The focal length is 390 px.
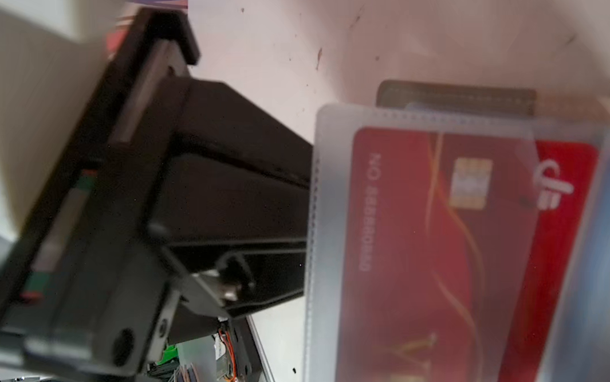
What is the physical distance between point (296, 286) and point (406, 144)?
0.07 m

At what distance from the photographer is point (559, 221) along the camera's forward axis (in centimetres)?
8.5

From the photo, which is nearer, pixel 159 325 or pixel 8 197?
pixel 8 197

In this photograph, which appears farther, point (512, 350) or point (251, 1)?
point (251, 1)

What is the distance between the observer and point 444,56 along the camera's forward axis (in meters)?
0.13

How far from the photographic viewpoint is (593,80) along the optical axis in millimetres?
88

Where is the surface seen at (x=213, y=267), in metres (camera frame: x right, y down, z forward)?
(-0.026, 0.021, 0.111)

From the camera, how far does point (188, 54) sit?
0.463 ft

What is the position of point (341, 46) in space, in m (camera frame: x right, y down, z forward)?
(0.018, -0.062, 0.187)

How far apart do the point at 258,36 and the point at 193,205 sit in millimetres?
206

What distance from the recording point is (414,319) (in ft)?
0.31

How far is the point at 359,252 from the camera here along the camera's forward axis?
3.70 inches

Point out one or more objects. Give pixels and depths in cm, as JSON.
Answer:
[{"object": "red card", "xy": [424, 273], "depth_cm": 9.2}]

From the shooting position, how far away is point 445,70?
129mm

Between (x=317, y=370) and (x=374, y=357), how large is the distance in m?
0.02

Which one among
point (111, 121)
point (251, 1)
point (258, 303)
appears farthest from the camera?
point (251, 1)

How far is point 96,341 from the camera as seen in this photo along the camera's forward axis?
85 millimetres

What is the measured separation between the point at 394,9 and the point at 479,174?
89 mm
